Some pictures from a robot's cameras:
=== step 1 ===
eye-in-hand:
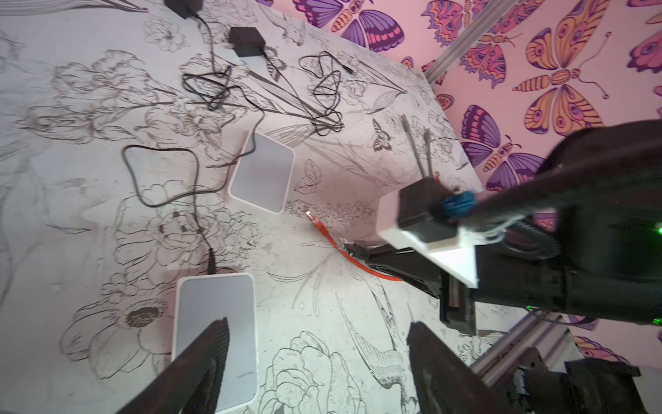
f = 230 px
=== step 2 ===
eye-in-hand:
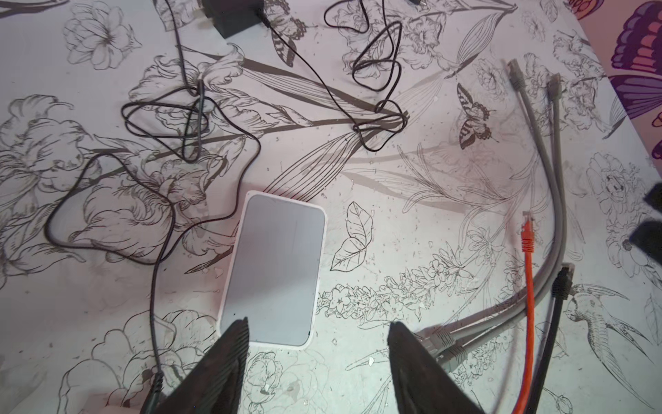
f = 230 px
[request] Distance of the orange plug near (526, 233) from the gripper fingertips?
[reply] 0.282 metres
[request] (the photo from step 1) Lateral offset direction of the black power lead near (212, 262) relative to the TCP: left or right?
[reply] left
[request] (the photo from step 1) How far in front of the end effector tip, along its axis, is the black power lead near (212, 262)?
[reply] 0.127 metres
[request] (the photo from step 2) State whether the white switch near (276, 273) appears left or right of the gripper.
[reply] left
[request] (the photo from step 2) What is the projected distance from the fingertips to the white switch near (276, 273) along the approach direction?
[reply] 0.074 metres
